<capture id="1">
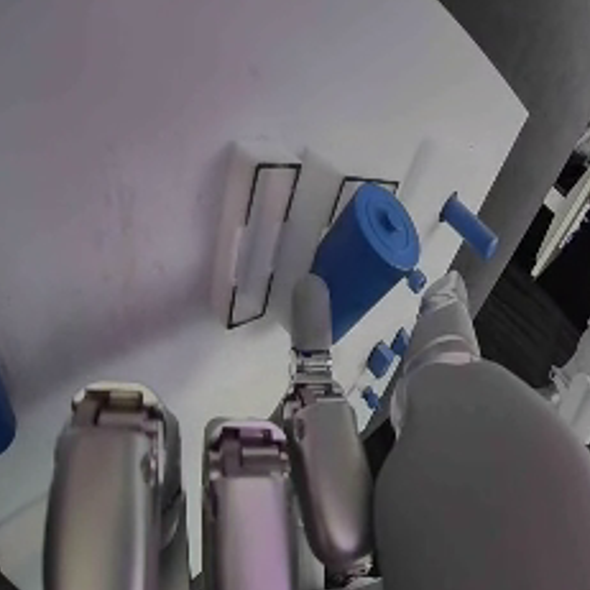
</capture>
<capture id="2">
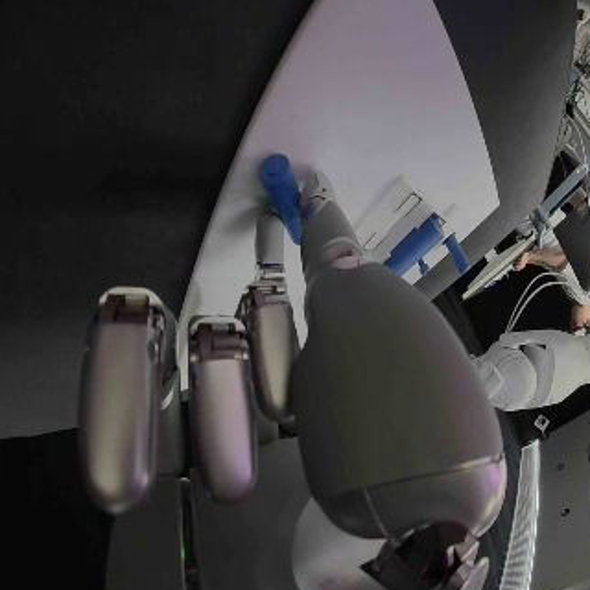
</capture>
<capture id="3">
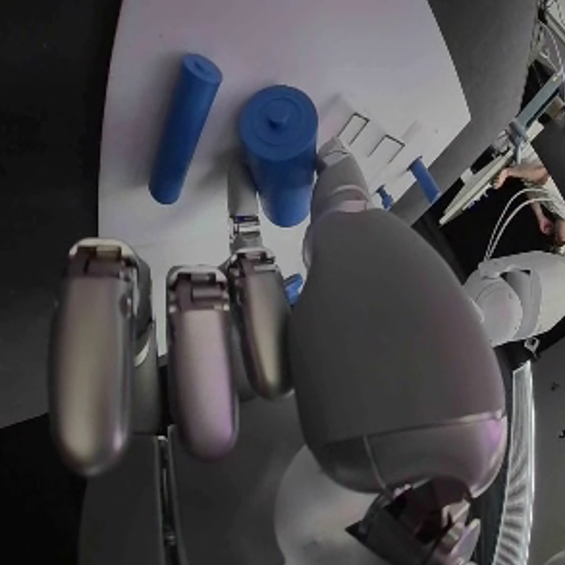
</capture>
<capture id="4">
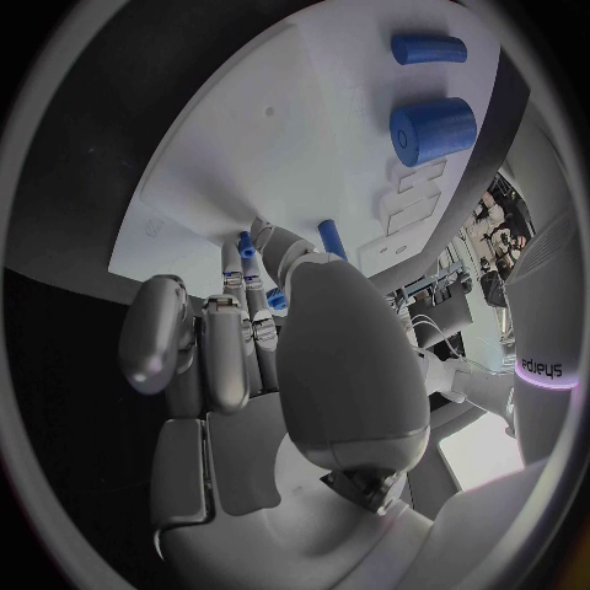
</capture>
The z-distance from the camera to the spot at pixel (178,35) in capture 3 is 6.3cm.
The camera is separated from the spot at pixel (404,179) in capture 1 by 18.3cm.
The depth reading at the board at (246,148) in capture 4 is 7.9cm.
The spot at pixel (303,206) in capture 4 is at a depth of 13.5cm.
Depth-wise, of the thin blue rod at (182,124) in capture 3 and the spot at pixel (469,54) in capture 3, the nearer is the thin blue rod at (182,124) in capture 3.
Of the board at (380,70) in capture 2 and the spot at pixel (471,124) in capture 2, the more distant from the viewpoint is the spot at pixel (471,124) in capture 2.
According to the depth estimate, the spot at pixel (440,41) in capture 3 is 12.2cm from the camera.
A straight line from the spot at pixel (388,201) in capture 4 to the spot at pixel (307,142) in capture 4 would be 10.4cm long.
